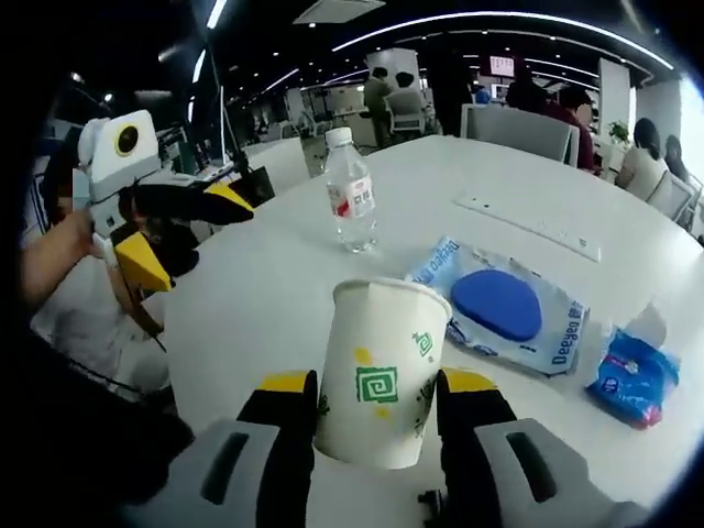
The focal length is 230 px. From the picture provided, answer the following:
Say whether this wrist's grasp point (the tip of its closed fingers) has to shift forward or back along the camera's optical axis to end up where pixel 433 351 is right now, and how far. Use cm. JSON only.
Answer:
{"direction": "back", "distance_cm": 2.8}

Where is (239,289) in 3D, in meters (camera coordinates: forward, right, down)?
(0.339, -0.215, 0.035)

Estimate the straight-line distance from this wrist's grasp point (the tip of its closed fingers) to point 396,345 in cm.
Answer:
4.3

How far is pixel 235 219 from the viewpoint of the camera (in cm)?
15.0

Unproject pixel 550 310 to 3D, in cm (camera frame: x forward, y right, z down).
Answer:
(20.1, 20.2, 4.8)

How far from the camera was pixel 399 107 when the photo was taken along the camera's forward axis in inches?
98.27

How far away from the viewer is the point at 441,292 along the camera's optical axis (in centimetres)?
25.9

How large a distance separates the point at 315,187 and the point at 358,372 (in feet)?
2.006

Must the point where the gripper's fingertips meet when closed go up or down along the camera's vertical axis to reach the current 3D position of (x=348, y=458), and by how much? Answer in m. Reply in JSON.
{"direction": "down", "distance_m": 0.020}

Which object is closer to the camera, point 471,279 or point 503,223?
point 471,279

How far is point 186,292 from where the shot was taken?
362 mm

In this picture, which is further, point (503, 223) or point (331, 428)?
point (503, 223)

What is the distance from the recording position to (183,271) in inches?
16.37

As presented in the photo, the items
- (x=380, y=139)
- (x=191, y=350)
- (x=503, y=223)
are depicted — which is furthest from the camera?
(x=380, y=139)

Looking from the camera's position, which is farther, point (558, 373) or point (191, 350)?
point (191, 350)

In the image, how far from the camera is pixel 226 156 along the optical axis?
54.5 centimetres

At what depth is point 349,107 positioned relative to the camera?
4116 millimetres

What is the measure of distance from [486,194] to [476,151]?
1.295 ft

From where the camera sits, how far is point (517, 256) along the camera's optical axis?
0.293 meters

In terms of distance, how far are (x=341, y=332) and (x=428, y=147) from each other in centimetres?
87.0

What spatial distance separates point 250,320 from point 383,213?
0.298 m

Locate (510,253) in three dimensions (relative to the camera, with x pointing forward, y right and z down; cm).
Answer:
(30.1, 20.9, -2.2)

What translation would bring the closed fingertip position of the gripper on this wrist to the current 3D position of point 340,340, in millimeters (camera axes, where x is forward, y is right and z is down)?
(-30, -24, -24)

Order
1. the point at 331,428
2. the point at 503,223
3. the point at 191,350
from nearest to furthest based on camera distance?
the point at 331,428 < the point at 191,350 < the point at 503,223

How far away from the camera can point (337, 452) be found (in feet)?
0.234

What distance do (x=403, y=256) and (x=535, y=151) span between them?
92.7 cm

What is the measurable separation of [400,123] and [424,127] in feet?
1.100
